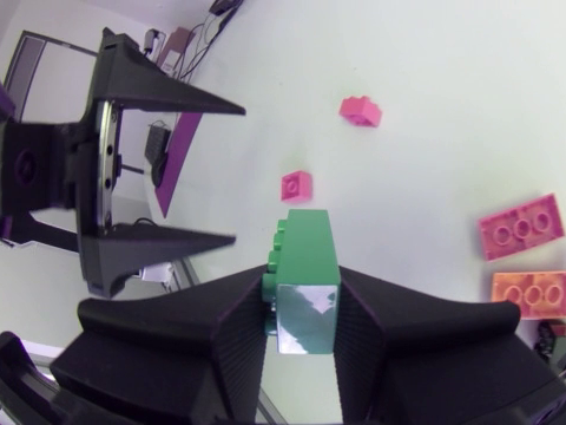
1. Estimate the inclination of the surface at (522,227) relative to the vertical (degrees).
85
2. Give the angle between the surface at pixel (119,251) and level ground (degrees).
64
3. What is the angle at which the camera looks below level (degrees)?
40
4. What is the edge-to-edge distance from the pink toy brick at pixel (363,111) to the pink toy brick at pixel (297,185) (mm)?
75
